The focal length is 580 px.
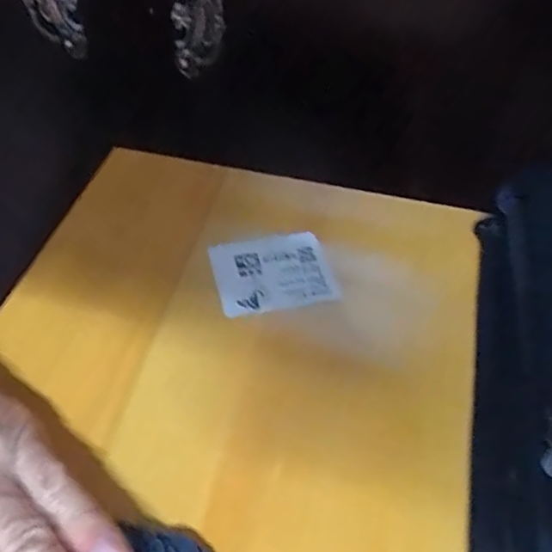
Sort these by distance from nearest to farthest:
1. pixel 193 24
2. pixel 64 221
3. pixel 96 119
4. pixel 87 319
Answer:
pixel 87 319 < pixel 64 221 < pixel 193 24 < pixel 96 119

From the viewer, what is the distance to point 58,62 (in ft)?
1.545

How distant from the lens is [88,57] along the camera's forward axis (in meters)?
0.465

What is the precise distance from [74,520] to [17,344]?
0.333 feet

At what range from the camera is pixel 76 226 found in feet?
1.034

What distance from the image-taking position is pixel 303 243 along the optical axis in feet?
1.059

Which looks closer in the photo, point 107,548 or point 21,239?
point 107,548

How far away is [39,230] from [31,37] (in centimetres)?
18.9

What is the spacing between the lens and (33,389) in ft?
0.813

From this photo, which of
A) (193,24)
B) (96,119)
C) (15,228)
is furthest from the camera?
(15,228)

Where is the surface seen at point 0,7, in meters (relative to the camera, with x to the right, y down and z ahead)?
(-0.214, -0.208, 0.451)

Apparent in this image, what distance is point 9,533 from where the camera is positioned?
182 millimetres

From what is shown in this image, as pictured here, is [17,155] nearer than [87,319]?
No

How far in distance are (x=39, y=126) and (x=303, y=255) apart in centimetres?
32.2

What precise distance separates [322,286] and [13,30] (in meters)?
0.346

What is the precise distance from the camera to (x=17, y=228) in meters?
0.582

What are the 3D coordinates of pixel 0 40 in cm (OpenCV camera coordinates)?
(-22.3, -19.0, 47.0)

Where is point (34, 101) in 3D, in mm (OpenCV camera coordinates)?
(-207, -150, 500)

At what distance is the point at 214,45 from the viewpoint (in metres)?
0.438

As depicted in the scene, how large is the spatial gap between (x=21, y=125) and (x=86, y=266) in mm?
282

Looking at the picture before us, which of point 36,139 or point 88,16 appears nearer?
point 88,16

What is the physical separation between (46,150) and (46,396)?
342mm

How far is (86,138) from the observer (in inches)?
20.00
